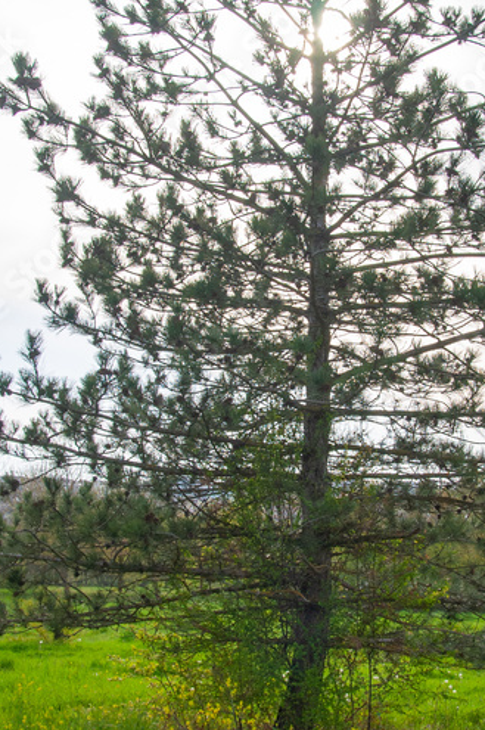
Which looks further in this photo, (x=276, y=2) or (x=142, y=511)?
(x=276, y=2)

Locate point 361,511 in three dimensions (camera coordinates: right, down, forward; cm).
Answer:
(99, 121, 666)

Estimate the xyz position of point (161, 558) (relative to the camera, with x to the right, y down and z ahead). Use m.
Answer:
(-0.66, 1.61, 6.84)

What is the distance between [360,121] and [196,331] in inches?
103

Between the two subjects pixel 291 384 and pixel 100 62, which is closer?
pixel 291 384

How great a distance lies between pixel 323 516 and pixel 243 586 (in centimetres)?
109

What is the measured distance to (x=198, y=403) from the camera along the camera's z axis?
6761 millimetres

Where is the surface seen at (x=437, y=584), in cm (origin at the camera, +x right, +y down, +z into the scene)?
(160, 180, 652)

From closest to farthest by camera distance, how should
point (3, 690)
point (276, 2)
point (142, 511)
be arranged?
point (142, 511)
point (276, 2)
point (3, 690)

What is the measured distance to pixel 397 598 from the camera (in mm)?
6413

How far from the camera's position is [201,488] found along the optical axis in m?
6.85

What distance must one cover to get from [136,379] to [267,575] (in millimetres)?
1890

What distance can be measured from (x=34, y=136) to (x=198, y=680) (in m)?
5.09

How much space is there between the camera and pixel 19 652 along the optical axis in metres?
13.9

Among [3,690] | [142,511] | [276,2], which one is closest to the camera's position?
[142,511]

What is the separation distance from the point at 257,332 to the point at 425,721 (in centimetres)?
453

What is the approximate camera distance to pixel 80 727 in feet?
24.2

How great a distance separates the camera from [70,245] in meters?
7.65

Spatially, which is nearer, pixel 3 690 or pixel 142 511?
pixel 142 511

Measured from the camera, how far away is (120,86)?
7.84 m

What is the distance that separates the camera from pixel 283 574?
648 cm

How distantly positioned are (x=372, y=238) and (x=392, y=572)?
2.90 metres

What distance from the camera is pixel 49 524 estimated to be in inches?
257
